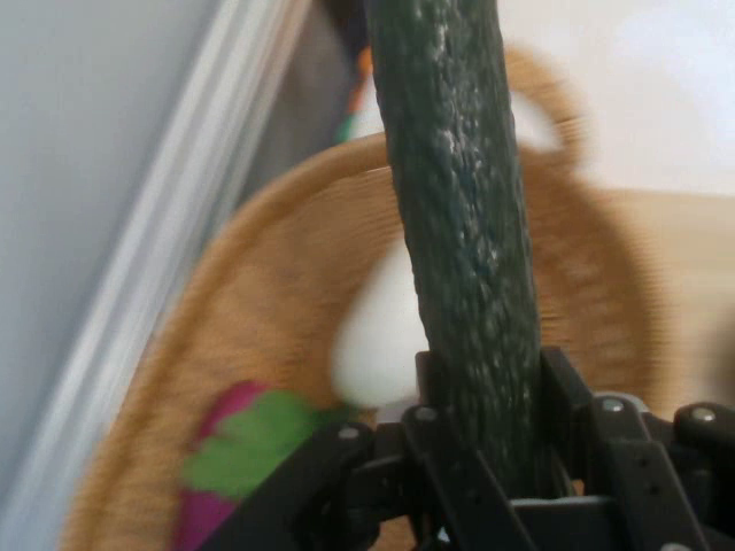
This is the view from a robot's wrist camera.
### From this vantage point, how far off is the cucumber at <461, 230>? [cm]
15.0 cm.

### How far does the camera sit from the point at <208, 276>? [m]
0.398 m.

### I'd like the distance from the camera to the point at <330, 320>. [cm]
44.1 cm.

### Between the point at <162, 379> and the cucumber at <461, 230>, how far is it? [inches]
11.3 in.

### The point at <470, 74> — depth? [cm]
14.8 cm.

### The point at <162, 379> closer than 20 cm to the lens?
Nope.

